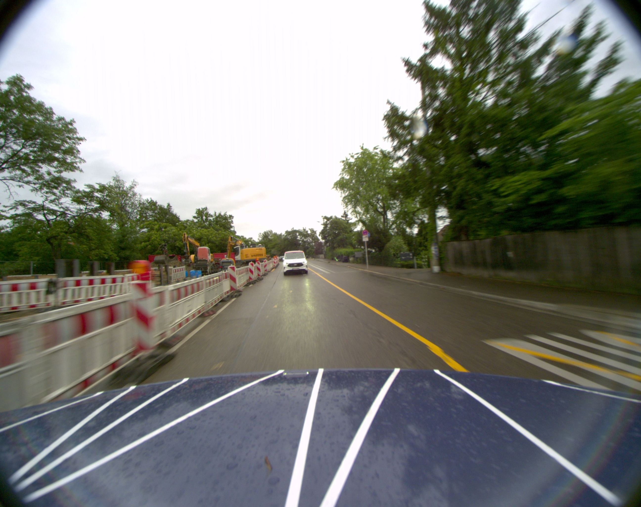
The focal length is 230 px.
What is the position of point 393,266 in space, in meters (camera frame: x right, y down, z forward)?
(5.90, 0.85, 18.47)

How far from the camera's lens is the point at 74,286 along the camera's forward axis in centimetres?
816

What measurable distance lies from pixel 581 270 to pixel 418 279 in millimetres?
5514

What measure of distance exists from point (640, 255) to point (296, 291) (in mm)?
10228

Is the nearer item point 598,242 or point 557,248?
point 598,242

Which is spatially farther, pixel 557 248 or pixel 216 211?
pixel 216 211

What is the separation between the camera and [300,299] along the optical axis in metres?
8.53

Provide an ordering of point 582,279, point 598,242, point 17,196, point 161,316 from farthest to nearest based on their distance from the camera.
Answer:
point 17,196
point 582,279
point 598,242
point 161,316

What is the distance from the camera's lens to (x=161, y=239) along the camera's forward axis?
33.8 metres

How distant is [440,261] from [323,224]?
31.6 meters

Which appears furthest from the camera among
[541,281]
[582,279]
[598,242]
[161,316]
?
[541,281]

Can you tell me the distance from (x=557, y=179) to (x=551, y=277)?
294cm

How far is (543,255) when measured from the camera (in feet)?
23.6

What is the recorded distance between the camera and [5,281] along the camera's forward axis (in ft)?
44.8

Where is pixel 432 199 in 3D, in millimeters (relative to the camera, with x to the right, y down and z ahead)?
(4895, -2510, 9967)

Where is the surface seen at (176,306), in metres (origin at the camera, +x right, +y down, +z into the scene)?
(-3.06, 1.07, 4.76)

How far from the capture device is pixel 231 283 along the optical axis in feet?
30.3

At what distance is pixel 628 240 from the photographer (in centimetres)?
540

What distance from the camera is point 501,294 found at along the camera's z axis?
22.9ft

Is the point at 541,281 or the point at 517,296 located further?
the point at 541,281

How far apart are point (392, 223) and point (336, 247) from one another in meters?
14.4

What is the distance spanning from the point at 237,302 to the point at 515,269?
33.9 ft

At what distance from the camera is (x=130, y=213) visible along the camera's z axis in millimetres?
27838
